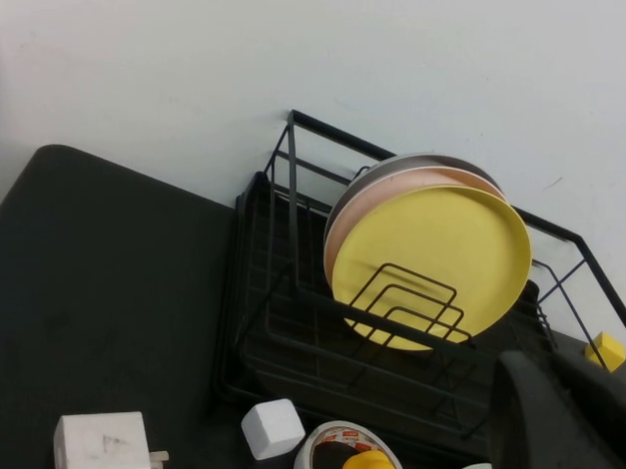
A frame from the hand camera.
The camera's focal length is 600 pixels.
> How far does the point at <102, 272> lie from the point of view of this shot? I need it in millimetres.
I'd say 559 mm.
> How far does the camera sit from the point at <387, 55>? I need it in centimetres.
Roughly 67.2 cm from the viewpoint.
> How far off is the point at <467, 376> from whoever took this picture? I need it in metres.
0.681 m or so.
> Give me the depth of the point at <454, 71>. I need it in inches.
The depth is 27.0 in.
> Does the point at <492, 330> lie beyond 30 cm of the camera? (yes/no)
yes
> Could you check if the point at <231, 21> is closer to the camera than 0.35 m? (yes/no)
no
